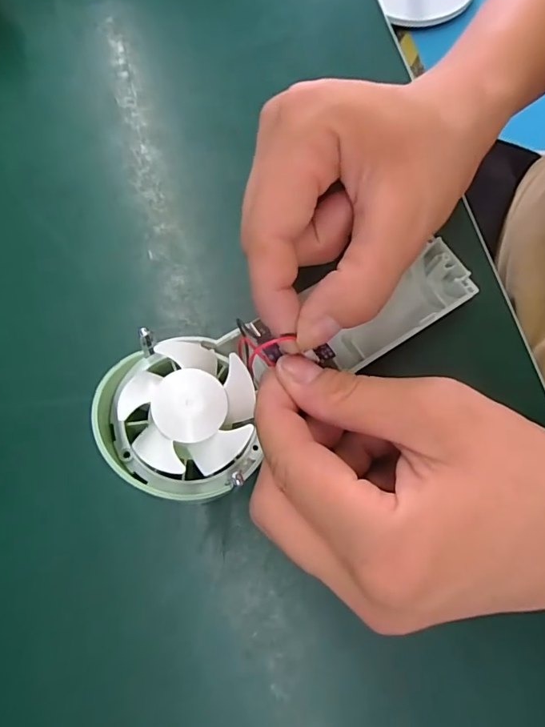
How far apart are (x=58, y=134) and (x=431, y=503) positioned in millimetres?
253

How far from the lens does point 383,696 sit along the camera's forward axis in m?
0.20

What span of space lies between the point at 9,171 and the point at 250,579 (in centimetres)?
23.4

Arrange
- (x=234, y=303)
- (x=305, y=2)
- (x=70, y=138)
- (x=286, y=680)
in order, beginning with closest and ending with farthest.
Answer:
1. (x=286, y=680)
2. (x=234, y=303)
3. (x=70, y=138)
4. (x=305, y=2)

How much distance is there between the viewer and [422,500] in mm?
133

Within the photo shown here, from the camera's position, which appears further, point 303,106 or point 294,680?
point 294,680

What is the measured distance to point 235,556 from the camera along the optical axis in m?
0.20

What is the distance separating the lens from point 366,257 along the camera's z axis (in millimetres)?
164

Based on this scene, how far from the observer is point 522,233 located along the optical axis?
0.948ft

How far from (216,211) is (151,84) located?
0.09m

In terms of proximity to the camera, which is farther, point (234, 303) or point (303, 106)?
point (234, 303)

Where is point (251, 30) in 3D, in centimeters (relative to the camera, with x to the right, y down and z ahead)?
(-1.2, -19.2, 27.4)

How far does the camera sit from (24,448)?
0.22 meters

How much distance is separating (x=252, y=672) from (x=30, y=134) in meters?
0.28

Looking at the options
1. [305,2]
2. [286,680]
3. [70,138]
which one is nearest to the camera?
[286,680]

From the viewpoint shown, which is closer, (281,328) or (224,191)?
(281,328)

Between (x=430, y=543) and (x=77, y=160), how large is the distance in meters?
0.24

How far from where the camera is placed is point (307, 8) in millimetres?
278

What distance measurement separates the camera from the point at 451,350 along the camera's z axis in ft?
0.76

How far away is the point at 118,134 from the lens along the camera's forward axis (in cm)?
25.2

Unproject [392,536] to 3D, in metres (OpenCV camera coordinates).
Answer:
(0.032, 0.046, 0.125)

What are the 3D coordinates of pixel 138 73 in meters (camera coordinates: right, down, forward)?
(-0.074, -0.161, 0.264)

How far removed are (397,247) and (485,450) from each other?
0.237 ft
